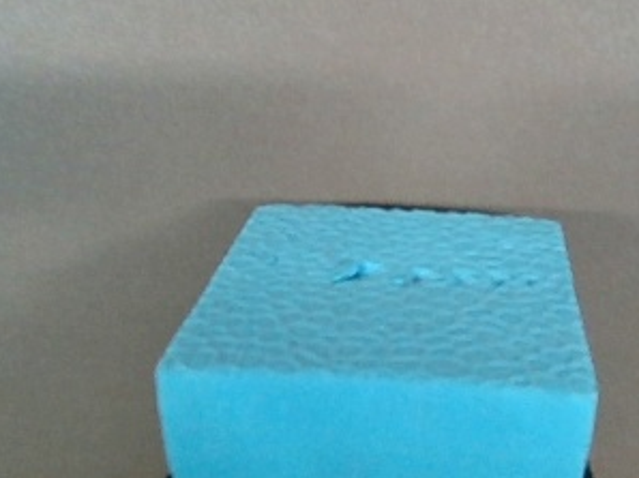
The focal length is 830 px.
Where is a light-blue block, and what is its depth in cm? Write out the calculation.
Position in the image: (378, 374)
Opposite edges: (163, 434), (589, 440)
Span in pixels = √((589 - 163)² + (440 - 434)²) = 426 px
True span ≈ 5.8 cm
Distance = focal length × true span / span in pixels = 830 × 5.8 / 426 = 11.3 cm
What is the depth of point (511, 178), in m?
0.182
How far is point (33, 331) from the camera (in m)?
0.187
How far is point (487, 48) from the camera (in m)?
0.177
